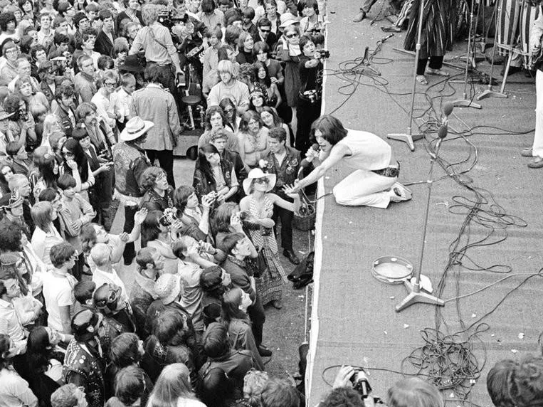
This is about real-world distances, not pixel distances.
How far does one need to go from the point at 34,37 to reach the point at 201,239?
4.89 meters

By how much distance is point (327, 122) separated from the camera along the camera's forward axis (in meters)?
5.39

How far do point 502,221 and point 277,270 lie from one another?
1929 mm

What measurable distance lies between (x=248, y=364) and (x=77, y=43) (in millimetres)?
5780

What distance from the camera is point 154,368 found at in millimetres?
4226

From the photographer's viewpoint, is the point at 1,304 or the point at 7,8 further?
the point at 7,8

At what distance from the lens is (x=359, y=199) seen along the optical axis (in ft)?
18.7

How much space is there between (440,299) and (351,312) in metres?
0.63

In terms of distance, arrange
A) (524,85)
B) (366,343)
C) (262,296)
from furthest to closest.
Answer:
(524,85)
(262,296)
(366,343)

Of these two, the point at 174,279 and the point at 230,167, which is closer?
the point at 174,279

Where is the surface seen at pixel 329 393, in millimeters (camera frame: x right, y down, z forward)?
(266, 869, 3164)

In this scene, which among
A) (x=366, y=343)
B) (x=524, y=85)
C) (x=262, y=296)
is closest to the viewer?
(x=366, y=343)

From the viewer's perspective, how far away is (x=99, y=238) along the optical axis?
17.1ft

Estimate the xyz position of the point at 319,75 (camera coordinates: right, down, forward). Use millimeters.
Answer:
(558, -1494, 8092)

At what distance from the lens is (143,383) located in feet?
12.2

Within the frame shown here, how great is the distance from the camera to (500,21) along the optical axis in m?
7.38

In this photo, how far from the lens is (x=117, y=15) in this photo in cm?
993

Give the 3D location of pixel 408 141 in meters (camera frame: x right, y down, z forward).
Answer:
(1.30, -0.59, 6.59)

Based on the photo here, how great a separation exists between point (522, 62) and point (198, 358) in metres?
5.32

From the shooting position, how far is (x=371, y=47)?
29.3ft

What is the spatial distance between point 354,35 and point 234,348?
6.19 m

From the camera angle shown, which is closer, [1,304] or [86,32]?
[1,304]

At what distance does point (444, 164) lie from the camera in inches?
248
